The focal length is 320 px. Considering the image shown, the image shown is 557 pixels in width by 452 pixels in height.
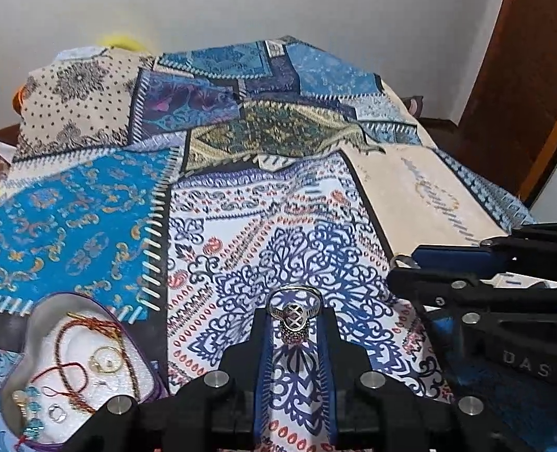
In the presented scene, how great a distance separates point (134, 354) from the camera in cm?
14.9

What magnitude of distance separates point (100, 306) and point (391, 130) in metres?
0.538

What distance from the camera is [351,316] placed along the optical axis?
168 millimetres

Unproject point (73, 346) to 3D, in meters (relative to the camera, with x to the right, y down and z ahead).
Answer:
(-0.124, 0.070, 0.153)

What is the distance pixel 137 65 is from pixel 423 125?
77.62 inches

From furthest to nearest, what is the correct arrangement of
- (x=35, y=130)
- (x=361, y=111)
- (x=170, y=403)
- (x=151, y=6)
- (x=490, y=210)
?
(x=151, y=6) → (x=361, y=111) → (x=35, y=130) → (x=490, y=210) → (x=170, y=403)

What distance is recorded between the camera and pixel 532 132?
1.300 m

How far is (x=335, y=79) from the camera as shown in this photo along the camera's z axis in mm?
650

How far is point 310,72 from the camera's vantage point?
641 mm

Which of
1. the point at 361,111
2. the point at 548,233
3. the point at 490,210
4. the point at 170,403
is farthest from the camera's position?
the point at 361,111

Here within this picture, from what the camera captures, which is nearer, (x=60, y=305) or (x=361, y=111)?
(x=60, y=305)

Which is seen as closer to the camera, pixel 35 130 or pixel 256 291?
pixel 256 291

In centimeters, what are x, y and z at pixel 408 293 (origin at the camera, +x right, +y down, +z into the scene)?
(6.8, 3.5, 15.5)

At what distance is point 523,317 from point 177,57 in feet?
2.444

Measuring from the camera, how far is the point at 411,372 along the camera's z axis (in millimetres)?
144

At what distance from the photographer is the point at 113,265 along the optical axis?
219 mm

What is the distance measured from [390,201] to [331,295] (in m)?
0.124

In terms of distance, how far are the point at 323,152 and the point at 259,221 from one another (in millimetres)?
115

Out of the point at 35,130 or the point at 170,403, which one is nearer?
the point at 170,403

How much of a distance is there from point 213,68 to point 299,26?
2.972 ft

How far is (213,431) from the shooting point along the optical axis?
0.207 ft

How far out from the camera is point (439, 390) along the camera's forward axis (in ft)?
0.441

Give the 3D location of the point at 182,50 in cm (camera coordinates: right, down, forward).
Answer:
(-42.8, -76.7, 120.2)
